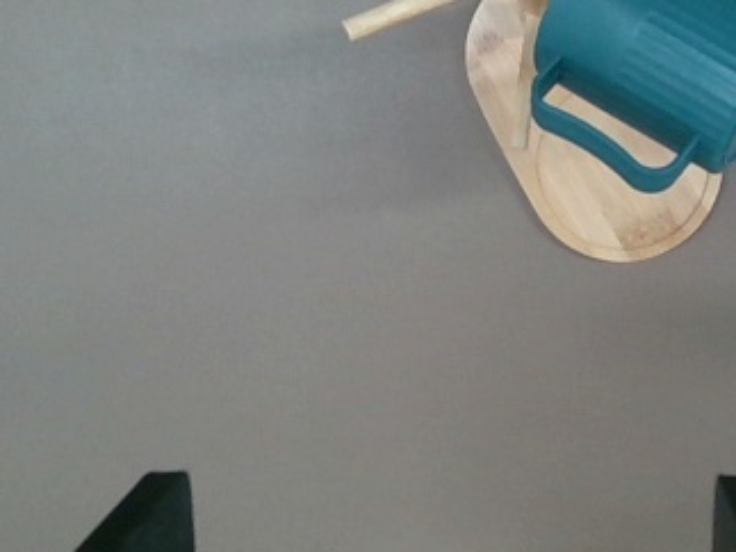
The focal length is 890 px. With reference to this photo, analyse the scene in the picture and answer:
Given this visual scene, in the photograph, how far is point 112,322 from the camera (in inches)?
26.78

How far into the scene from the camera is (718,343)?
607mm

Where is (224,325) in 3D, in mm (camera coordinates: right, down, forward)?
(-101, 34, 667)

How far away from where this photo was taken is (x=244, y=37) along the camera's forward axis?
2.064 feet

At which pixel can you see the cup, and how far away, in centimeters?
[671,71], 33.8 centimeters

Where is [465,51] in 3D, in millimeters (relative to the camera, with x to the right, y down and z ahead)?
(68, -157, 604)

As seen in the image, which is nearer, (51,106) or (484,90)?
(484,90)

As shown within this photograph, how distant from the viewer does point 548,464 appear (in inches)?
25.36

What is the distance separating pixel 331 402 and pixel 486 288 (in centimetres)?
14.0

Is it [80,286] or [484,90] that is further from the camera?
[80,286]

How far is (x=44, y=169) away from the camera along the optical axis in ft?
2.20

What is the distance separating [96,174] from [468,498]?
35.5 cm

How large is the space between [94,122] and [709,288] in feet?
1.49

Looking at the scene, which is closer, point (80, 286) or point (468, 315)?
point (468, 315)

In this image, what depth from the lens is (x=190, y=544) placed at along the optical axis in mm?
166

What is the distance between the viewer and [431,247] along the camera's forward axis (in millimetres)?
632

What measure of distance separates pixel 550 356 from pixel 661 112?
0.31 m

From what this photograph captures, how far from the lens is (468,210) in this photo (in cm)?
62.3
